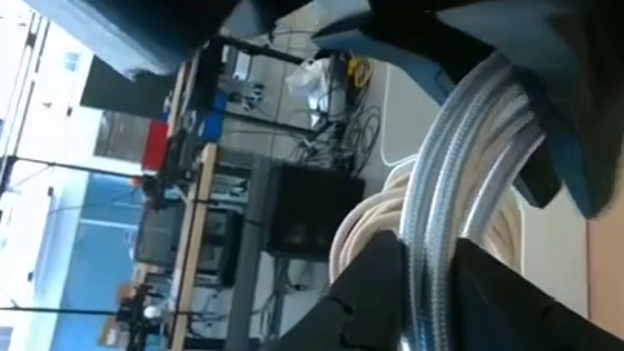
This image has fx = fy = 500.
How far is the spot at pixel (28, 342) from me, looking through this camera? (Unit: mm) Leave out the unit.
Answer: 3911
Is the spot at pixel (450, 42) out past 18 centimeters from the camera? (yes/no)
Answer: no
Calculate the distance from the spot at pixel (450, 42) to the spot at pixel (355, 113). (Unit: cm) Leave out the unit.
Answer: 302.9
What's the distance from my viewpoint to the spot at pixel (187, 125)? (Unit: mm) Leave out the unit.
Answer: 3372
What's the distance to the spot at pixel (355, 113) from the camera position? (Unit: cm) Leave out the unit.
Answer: 312.4
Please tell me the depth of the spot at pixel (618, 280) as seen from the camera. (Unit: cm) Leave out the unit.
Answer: 26.4
